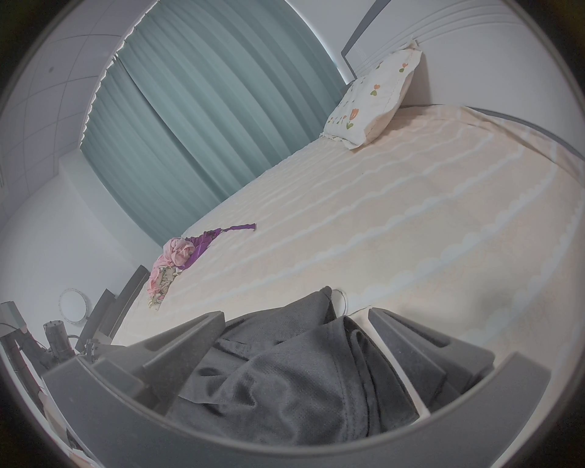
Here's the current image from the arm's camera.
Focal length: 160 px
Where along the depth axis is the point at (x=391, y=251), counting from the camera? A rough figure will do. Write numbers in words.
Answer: sixteen centimetres
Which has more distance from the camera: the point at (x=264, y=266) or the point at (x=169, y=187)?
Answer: the point at (x=169, y=187)
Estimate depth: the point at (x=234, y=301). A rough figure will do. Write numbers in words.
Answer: twenty-five centimetres
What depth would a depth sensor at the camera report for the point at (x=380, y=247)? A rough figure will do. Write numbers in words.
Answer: seventeen centimetres
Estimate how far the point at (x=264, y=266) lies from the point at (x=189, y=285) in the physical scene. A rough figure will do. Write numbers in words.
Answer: thirty-one centimetres
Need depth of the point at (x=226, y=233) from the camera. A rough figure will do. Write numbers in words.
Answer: fifty-four centimetres
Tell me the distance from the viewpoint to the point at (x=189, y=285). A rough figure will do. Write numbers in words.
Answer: forty-one centimetres
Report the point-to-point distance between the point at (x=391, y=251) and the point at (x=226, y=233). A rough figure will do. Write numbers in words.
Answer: fifty-one centimetres
